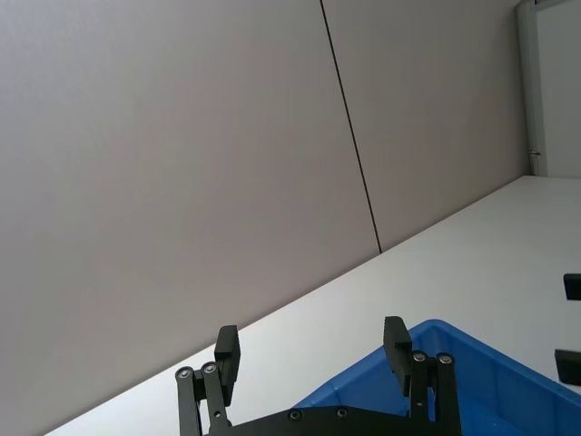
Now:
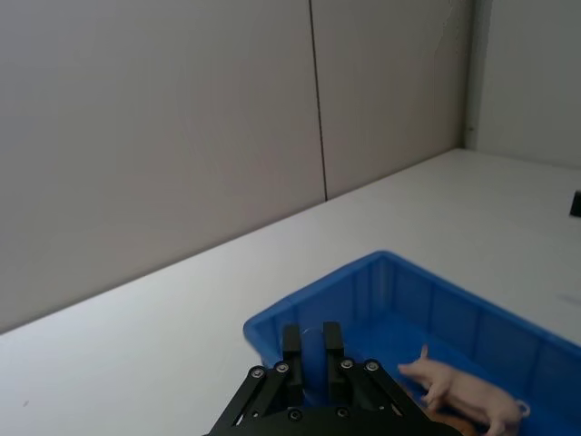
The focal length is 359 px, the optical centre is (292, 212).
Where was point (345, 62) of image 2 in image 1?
[381, 112]
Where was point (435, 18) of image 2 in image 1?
[474, 50]
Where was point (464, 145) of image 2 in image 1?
[533, 172]
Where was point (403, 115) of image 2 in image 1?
[454, 152]
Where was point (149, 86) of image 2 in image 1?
[191, 172]
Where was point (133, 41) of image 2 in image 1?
[174, 135]
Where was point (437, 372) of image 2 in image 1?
out of view
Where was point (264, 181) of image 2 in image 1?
[312, 242]
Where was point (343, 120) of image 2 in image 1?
[388, 169]
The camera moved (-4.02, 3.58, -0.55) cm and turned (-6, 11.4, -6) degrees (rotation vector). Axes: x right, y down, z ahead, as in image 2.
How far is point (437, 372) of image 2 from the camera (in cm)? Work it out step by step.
Same point in image 1: out of view, so can't triangulate
Estimated depth ~ 28.4 cm
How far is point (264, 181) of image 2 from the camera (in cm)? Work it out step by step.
Same point in image 1: (312, 242)
Lens distortion: small
With the camera's turn undone = (312, 242) rotated by (6, -11.4, 6) degrees = (239, 203)
Parallax in x = 239 - 264 = -25 px
Pixels from centre = 239 - 292 = -53 px
Depth = (focal length * move right - pixels from centre * move ahead) / parallax = (359 * (-4.02) - (-53) * (-0.55)) / (-25) = (-1443.18 - 29.15) / (-25) = -1472.33 / (-25) = 58.9 cm
